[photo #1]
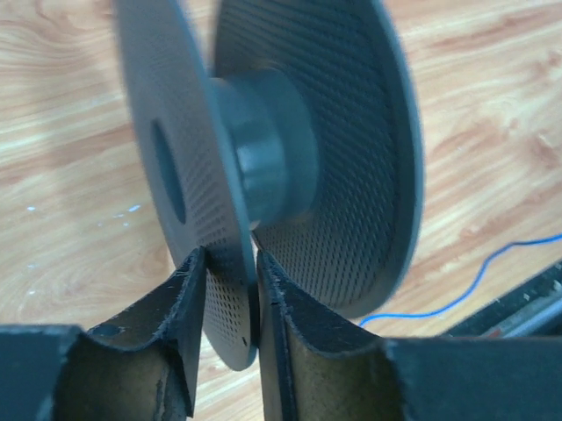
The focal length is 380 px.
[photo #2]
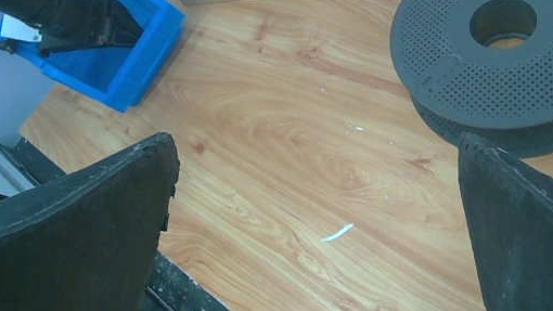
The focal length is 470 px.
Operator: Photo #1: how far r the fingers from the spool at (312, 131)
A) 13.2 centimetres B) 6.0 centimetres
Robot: B
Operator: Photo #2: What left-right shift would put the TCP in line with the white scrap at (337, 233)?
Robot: Right by 1.2 centimetres
